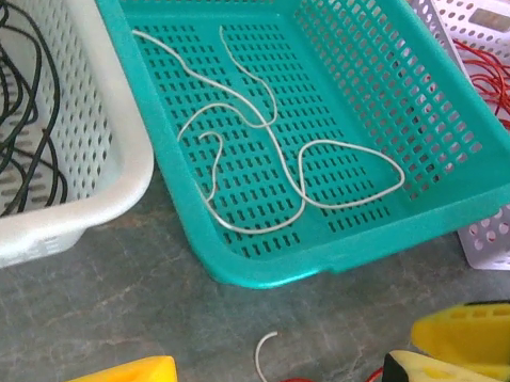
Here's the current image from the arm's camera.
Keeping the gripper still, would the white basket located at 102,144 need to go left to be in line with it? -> No
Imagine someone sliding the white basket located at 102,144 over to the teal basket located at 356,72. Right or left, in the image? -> right
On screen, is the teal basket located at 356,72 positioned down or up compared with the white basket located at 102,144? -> up
